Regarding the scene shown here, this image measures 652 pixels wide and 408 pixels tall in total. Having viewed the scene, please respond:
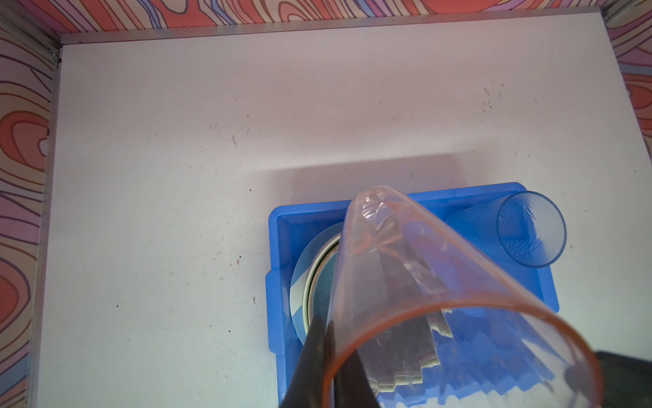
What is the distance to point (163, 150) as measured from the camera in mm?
405

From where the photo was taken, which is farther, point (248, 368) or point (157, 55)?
point (157, 55)

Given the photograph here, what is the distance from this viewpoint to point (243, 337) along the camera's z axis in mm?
364

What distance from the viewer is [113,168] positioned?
39.6cm

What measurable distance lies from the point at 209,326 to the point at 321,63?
1.577ft

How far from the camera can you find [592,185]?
433 millimetres

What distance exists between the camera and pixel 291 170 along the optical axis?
0.41 meters

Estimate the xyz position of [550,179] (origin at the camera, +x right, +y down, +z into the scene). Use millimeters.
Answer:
(421, -38, 431)

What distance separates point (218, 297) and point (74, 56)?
1.639 ft

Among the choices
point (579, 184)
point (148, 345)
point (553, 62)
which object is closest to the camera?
point (148, 345)

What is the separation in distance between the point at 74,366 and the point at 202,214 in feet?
0.91

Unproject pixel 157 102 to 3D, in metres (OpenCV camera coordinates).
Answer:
(-0.314, -0.168, 0.419)

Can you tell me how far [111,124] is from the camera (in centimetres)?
40.8

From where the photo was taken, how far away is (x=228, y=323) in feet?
1.20

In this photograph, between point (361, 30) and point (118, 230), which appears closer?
point (118, 230)

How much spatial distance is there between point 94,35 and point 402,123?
0.62m

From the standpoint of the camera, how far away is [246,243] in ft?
1.27

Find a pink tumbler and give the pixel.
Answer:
(405, 269)
